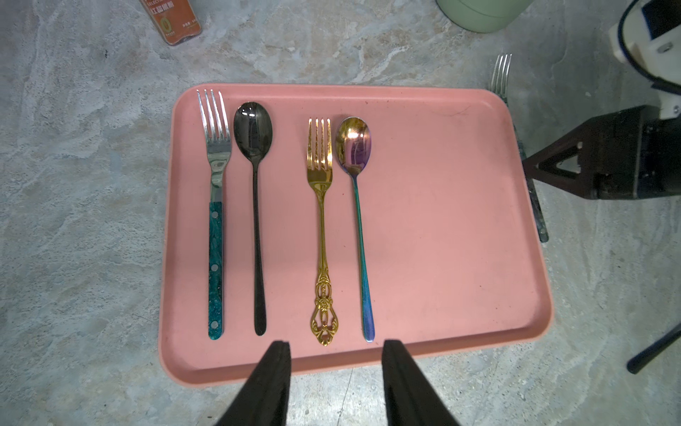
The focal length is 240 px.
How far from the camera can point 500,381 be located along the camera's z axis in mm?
240

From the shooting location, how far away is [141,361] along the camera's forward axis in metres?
0.20

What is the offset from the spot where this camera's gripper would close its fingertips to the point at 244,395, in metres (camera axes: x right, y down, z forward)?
(-0.026, -0.003, -0.029)

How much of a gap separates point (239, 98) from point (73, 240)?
20.0 cm

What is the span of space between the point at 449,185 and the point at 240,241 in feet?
0.76

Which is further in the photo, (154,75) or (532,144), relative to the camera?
(532,144)

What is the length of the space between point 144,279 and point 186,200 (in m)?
0.08

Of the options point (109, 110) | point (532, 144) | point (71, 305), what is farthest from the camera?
point (532, 144)

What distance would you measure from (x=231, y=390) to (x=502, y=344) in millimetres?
261

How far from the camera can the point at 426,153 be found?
0.28 metres

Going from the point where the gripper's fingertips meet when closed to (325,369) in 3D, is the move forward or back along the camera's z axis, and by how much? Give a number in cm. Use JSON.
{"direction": "forward", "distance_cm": 11.8}

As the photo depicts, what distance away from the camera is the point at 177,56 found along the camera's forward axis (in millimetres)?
265

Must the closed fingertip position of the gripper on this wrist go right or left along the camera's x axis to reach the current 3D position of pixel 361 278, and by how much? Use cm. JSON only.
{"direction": "right", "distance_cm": 2.4}

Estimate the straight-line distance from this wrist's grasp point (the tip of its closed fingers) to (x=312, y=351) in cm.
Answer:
14.5

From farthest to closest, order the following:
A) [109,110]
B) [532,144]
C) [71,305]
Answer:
[532,144] → [109,110] → [71,305]

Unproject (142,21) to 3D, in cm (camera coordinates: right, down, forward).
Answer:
(-21.9, -20.4, 26.7)

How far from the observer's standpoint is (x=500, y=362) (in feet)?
0.80

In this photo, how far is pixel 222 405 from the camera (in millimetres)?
205

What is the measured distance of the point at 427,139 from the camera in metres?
0.28

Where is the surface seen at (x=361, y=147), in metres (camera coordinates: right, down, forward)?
(0.026, -0.068, 0.257)

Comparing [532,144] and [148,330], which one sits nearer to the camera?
[148,330]

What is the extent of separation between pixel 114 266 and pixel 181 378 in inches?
4.45

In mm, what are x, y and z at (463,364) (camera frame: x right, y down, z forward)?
(126, 140, 238)

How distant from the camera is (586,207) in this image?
0.29 m

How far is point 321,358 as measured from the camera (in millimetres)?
219

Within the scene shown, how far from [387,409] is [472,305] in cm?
20.5
